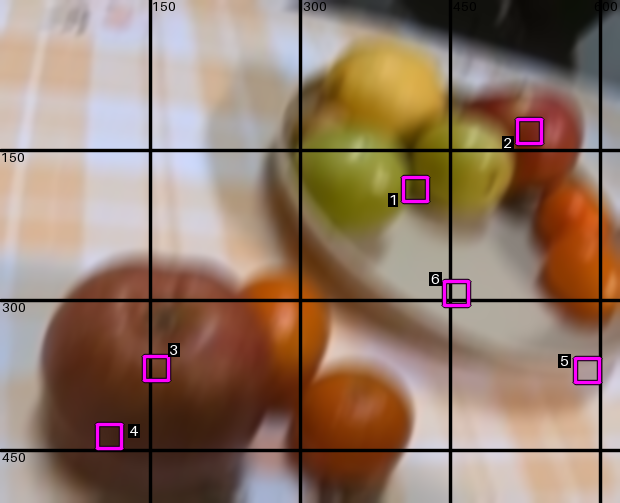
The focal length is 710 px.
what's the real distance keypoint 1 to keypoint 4 The distance is about 8.5 inches.
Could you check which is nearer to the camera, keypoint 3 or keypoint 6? Keypoint 3.
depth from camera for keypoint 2 Depth: 13.4 inches.
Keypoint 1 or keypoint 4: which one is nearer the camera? It's keypoint 4.
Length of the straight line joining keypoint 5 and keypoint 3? 8.7 inches or so.
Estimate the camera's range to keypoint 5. Keypoint 5 sits about 12.3 inches away.
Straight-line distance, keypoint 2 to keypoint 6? I'd say 3.8 inches.
